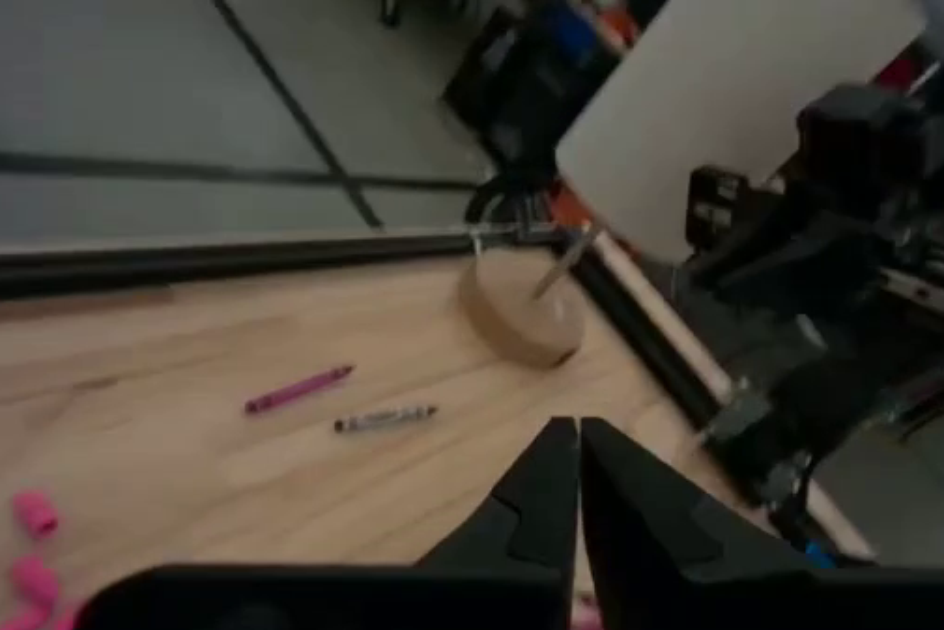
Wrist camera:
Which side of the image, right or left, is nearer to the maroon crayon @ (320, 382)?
Left.
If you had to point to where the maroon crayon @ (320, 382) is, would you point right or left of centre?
Left.
